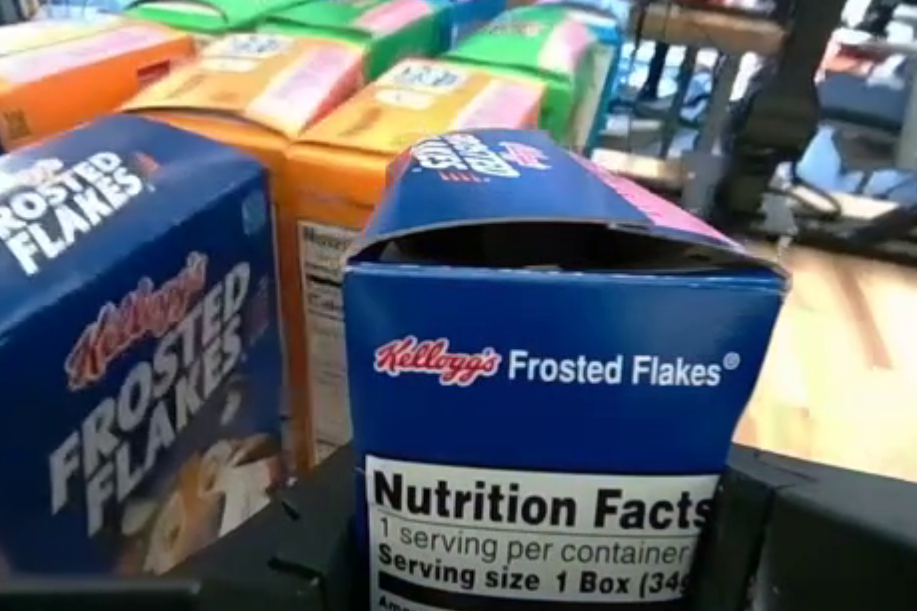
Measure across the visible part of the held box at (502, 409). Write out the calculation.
Actual span ≈ 4.0 cm
Edges: (352, 409), (742, 409)
Span in pixels = 742 - 352 = 390 px
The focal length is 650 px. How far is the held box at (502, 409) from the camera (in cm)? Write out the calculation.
Depth = focal length × actual span / span in pixels = 650 × 4.0 / 390 = 6.7 cm
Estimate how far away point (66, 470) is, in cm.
9.9
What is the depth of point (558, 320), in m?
0.064
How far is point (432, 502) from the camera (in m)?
0.070
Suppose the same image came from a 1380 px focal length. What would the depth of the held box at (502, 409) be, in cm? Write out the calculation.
Depth = focal length × actual span / span in pixels = 1380 × 4.0 / 390 = 14.2 cm
